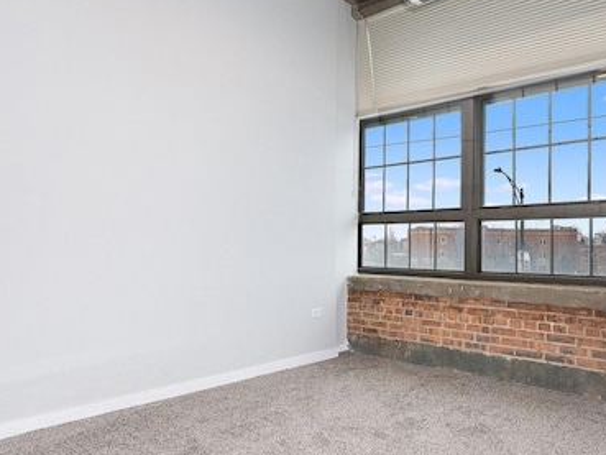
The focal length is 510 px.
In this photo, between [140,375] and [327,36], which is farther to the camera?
[327,36]

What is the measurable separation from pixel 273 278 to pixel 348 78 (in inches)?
89.3

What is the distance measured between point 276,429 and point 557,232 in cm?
268

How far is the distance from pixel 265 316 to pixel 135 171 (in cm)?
163

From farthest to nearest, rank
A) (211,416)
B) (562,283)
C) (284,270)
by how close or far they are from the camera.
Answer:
1. (284,270)
2. (562,283)
3. (211,416)

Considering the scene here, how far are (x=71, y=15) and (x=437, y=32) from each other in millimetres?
3019

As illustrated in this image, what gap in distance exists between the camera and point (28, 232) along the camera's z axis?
10.3 ft

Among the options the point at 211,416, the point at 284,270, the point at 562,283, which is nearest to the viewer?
the point at 211,416

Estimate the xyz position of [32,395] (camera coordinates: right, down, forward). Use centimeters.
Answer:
(-165, 103, 311)

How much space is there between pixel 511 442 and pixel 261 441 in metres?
1.40

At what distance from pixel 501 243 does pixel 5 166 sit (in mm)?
3705

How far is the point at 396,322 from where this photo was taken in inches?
187

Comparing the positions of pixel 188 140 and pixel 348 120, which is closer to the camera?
pixel 188 140

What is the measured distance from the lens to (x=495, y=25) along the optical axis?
426cm

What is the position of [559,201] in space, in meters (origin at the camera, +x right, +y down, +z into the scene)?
(2.05, -0.21, 3.97)

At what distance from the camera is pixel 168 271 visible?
12.4 feet

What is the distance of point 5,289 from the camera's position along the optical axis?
304 cm

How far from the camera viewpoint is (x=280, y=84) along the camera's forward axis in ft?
15.1

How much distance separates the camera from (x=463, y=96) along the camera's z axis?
4.51m

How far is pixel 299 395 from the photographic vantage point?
12.1ft

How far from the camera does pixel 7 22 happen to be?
3.11 metres

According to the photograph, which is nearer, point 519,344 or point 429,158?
point 519,344

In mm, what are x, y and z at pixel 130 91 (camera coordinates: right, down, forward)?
(-1189, -938, 3622)
